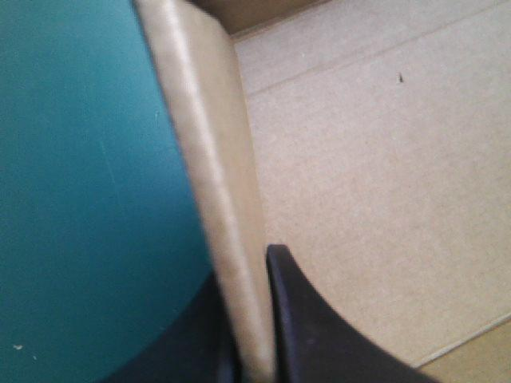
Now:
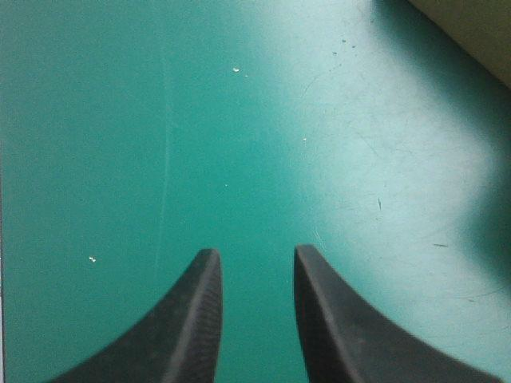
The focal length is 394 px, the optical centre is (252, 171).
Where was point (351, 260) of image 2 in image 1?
out of view
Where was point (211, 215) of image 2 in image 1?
out of view
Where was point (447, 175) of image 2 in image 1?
out of view
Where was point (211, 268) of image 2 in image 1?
on the gripper
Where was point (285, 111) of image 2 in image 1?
out of view
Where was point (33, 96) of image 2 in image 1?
out of view
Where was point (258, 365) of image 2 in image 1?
out of view
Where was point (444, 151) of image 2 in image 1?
out of view
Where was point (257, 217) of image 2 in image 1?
out of view
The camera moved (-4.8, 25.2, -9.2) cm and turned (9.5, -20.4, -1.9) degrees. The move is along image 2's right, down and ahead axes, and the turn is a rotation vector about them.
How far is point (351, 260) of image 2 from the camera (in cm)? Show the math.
Same point in image 1: out of view, so can't triangulate
Depth ~ 30.2 cm
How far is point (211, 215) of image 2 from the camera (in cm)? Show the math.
Same point in image 1: out of view, so can't triangulate
Depth ~ 33.9 cm
